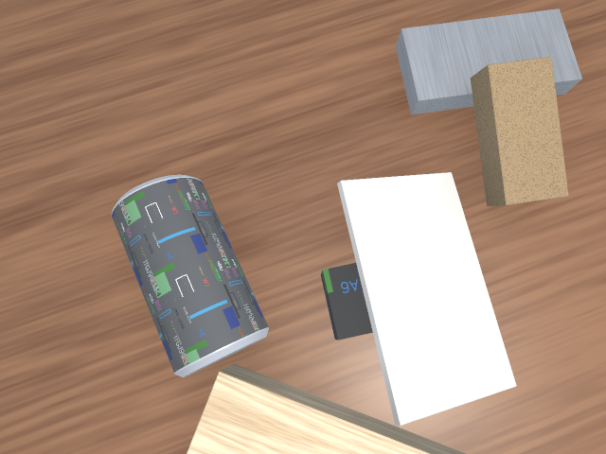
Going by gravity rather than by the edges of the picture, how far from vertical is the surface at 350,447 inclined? 90°
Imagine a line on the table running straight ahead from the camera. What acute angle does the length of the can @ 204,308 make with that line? 27°
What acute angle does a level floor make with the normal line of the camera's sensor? 77°
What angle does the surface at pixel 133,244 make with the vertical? 50°
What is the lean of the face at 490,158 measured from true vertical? 0°
